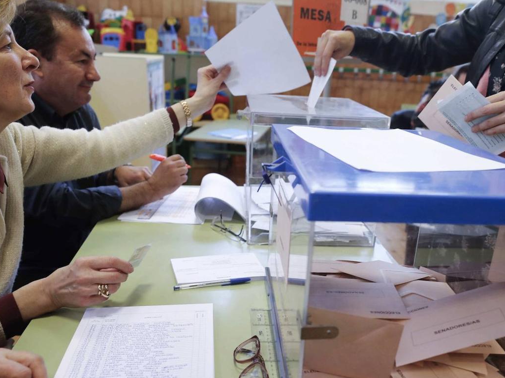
I'm trying to figure out if the spot at pixel (x=104, y=206) or the blue ballpoint pen at (x=213, y=283) is closer to the camera. Which?
Answer: The blue ballpoint pen at (x=213, y=283)
What depth does the camera see the spot at pixel (x=33, y=236) at in feet?
Answer: 4 ft
How far from the camera would you say the spot at pixel (x=344, y=240) is in feet?
Answer: 4 ft
Range to the spot at pixel (x=274, y=81) in feet?
Answer: 4 ft
what is distance between the blue ballpoint pen at (x=213, y=283) and the spot at pixel (x=33, y=236)
Use feet.
Answer: 2 ft
How far is the spot at pixel (x=104, y=206) away from the spot at pixel (x=344, y=240) in feet?
Answer: 2 ft
